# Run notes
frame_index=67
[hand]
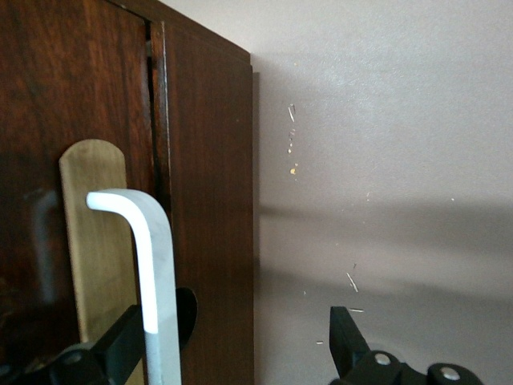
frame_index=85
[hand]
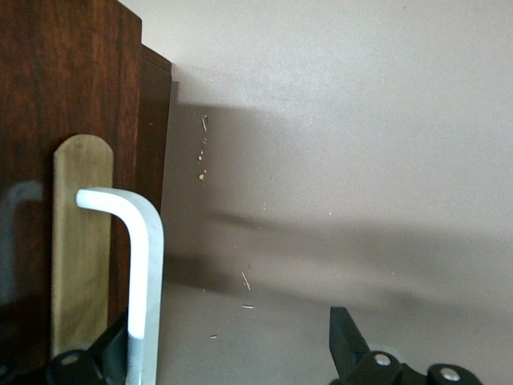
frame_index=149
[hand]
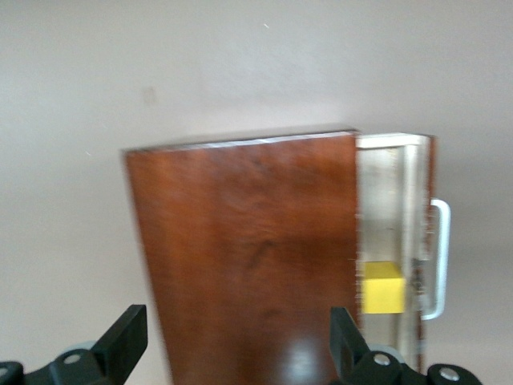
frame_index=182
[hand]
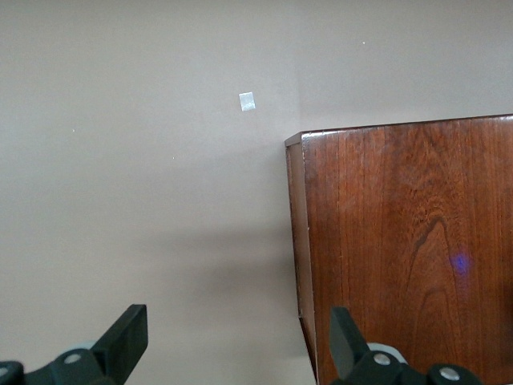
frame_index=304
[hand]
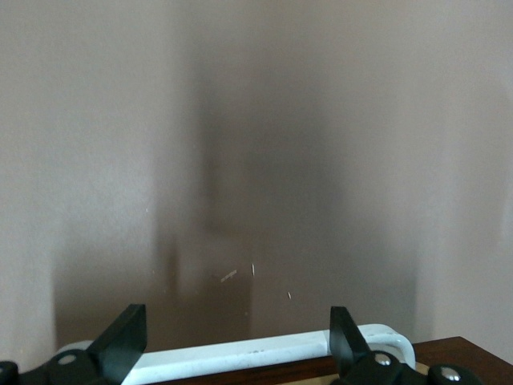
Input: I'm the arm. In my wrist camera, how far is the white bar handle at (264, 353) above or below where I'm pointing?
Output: Down by 17 mm.
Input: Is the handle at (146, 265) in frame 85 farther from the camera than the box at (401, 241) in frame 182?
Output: No.
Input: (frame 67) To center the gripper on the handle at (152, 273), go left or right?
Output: Left.
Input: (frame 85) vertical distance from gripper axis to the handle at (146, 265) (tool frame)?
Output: Up by 40 mm.
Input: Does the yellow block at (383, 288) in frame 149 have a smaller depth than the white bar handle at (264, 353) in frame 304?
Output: No.
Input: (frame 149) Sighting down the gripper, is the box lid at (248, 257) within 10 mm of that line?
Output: No.
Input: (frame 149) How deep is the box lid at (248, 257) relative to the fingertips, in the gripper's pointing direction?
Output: 190 mm.
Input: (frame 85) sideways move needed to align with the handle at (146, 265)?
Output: Left by 32 mm.
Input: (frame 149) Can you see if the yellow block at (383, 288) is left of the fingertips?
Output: No.
